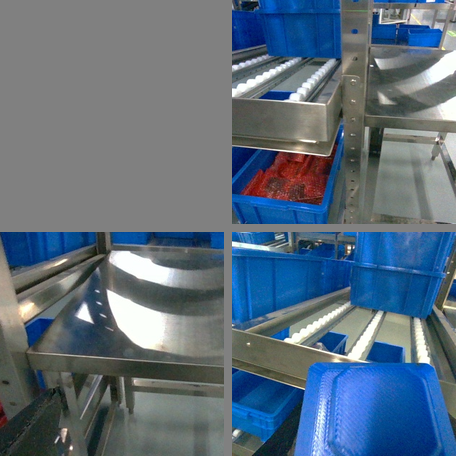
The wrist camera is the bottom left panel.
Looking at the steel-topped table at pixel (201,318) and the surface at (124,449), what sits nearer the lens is the steel-topped table at pixel (201,318).
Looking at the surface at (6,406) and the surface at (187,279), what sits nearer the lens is the surface at (6,406).
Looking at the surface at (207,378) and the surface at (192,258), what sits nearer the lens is the surface at (207,378).
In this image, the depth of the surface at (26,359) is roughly twenty inches.
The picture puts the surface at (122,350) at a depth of nineteen inches.
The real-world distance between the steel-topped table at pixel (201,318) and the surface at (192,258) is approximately seventeen inches.
